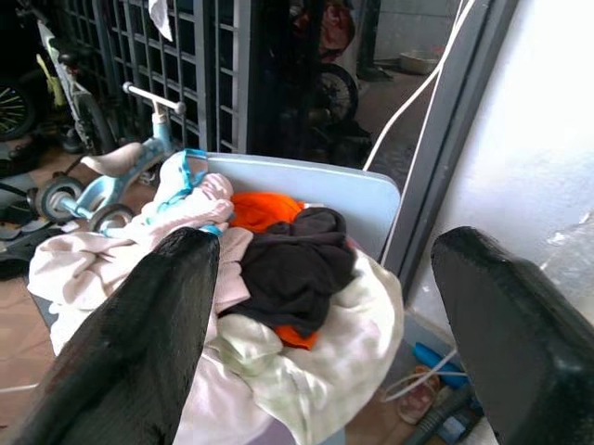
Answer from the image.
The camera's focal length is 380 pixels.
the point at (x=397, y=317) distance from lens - 41.0 cm
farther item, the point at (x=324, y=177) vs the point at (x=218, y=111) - The point at (x=218, y=111)
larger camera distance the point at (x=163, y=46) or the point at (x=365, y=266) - The point at (x=163, y=46)
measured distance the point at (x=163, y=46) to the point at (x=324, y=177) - 115.7 cm
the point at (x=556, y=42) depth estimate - 67.8 cm
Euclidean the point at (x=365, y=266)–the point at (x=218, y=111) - 106.8 cm
